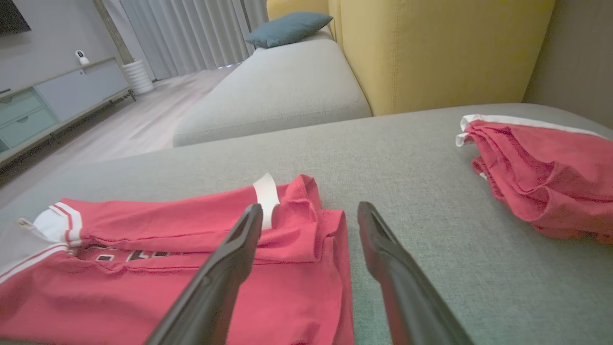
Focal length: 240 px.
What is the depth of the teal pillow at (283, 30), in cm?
157.9
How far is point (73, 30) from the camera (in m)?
2.336
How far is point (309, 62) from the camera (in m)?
0.897
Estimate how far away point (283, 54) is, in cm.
112.5
